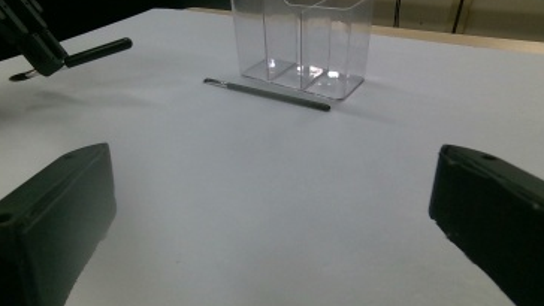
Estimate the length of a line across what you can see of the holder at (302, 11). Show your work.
True span: about 13.0 cm
Opposite edges: (237, 34), (368, 36)
Span in pixels = sqrt((368 - 237)^2 + (36 - 34)^2) = 131 px
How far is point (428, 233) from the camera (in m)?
0.179
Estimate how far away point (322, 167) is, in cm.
23.3
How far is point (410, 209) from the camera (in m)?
0.195
